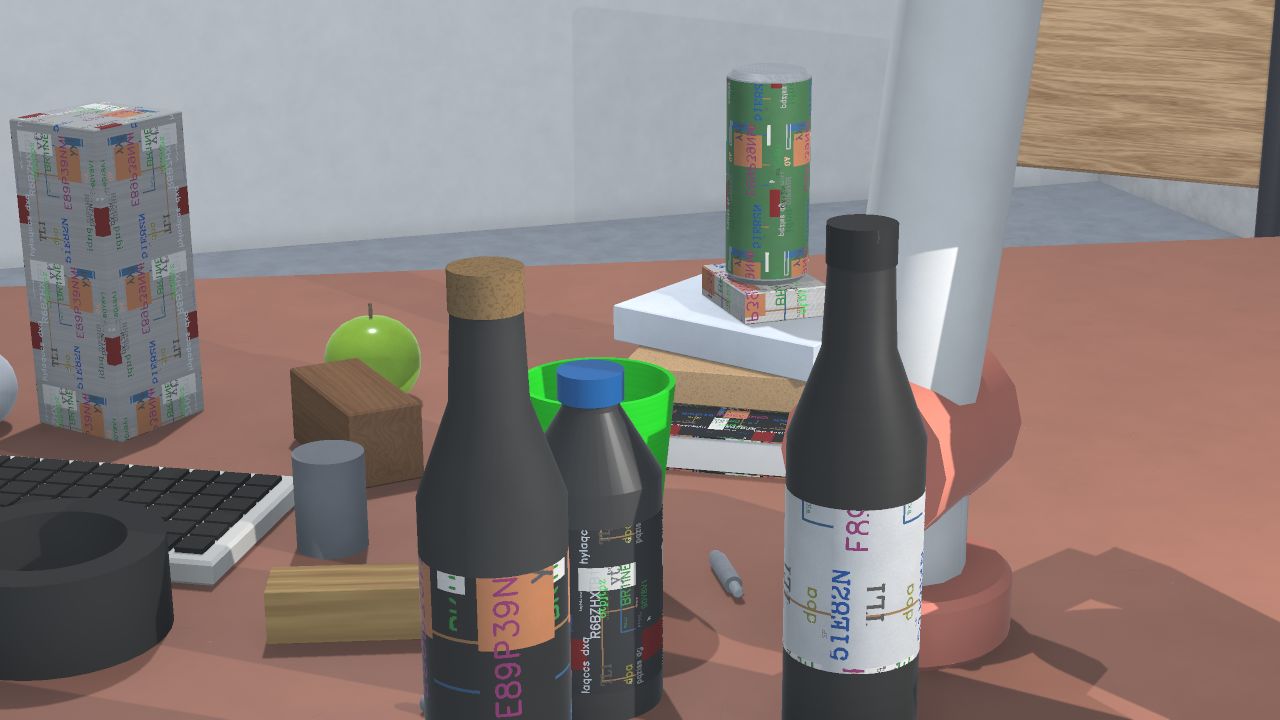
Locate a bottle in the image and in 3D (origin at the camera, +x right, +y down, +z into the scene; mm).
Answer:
[855, 498], at (90, 58, 831)

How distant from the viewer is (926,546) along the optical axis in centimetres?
94.9

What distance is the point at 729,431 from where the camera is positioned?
3.947 feet

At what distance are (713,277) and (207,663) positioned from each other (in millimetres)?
468

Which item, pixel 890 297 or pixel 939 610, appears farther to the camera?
pixel 939 610

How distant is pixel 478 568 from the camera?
0.767m

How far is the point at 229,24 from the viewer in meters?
4.260

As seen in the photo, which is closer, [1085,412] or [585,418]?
[585,418]

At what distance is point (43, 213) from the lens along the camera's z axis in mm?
1241

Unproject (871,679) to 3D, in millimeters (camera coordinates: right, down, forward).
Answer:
(99, 137, 856)

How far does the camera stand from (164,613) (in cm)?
98.5

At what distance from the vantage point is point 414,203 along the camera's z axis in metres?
4.497

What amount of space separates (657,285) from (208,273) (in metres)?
2.766

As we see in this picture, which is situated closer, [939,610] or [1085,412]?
[939,610]

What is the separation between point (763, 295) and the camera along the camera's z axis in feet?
4.105

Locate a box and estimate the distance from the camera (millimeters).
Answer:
[108,267], 1225 millimeters

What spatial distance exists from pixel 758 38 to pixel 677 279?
3.097 meters

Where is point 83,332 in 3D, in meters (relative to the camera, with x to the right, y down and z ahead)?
(-0.348, -0.017, 1.250)

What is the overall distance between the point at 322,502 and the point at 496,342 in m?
0.343
